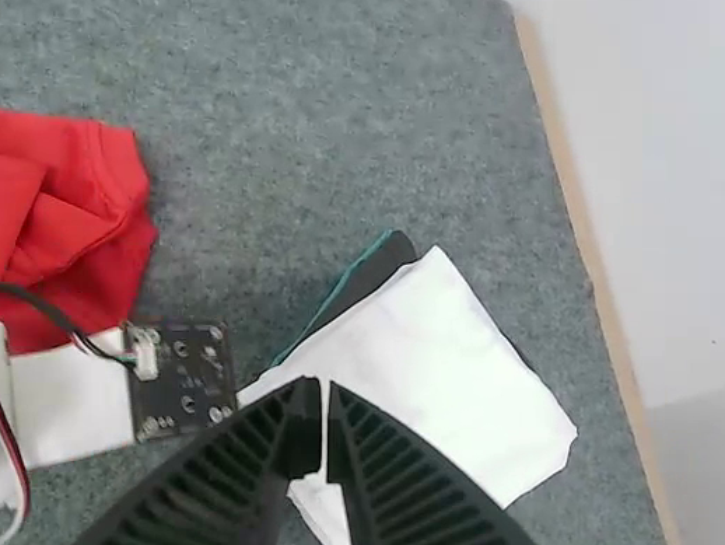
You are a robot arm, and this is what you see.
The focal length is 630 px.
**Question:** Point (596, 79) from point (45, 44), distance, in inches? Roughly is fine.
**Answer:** approx 17 in

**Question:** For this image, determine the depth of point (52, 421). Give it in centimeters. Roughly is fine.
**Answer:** 19 cm from the camera.

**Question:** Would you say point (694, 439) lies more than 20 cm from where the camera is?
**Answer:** Yes.

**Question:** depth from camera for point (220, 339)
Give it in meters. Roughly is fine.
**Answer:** Somewhere near 0.21 m.

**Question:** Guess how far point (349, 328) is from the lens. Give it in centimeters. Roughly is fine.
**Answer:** Its depth is about 35 cm.

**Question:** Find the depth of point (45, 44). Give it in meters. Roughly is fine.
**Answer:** The depth is 0.38 m.

